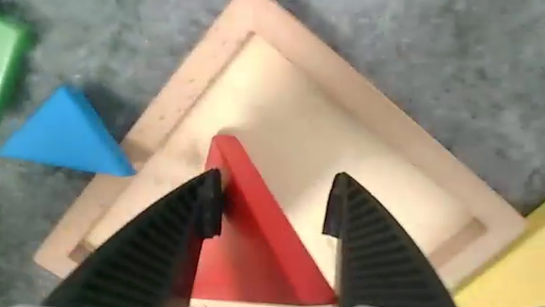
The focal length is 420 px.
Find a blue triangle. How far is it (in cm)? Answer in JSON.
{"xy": [65, 134], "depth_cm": 12.5}
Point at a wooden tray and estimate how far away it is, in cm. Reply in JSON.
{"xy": [260, 80], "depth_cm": 13.1}
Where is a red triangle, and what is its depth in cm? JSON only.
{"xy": [266, 266], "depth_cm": 9.5}
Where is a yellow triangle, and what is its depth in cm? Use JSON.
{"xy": [513, 284], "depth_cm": 15.1}
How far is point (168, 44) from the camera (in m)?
0.128
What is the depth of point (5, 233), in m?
0.155
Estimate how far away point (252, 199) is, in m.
0.107
